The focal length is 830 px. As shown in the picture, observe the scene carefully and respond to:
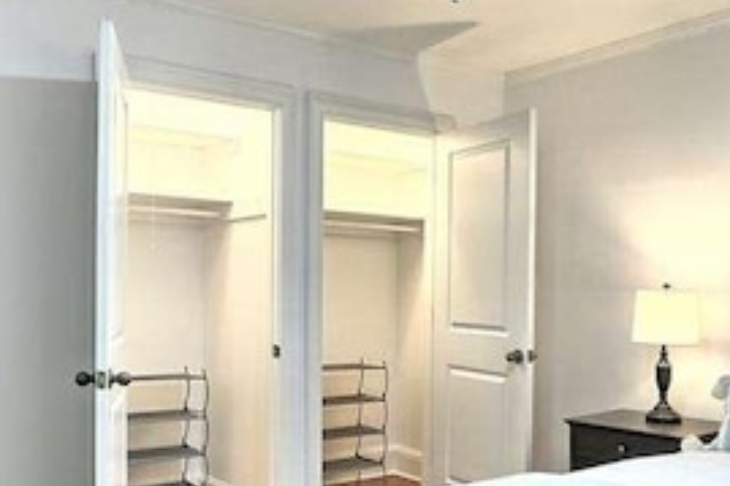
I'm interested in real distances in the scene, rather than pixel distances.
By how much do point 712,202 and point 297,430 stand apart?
6.99 ft

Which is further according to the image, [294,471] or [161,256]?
[161,256]

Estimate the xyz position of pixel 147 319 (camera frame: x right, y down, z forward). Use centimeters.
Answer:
(-119, 42, 451)

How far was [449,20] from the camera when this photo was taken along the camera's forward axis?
12.5 ft

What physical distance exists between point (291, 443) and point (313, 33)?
6.31ft

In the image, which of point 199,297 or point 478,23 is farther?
point 199,297

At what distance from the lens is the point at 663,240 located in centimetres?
384

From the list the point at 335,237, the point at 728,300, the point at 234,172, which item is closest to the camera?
the point at 728,300

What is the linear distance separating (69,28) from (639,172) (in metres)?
2.61

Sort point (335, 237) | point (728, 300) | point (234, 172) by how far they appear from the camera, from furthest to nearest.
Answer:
point (335, 237) > point (234, 172) > point (728, 300)

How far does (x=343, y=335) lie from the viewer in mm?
5208

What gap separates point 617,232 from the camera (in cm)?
405

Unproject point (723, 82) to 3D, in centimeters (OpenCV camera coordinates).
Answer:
(157, -69, 367)

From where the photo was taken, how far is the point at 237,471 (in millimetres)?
4210

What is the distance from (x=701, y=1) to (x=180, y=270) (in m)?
2.90

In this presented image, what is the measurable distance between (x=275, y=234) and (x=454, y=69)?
1.45m

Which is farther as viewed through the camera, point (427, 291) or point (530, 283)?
point (427, 291)

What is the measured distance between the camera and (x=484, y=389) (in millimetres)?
4090

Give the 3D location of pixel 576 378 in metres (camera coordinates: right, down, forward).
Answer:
(1.07, 0.69, 4.14)

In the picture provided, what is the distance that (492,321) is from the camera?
409cm

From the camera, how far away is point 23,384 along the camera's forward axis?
10.5 feet

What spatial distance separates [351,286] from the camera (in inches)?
206

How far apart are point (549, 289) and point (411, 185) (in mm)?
1257
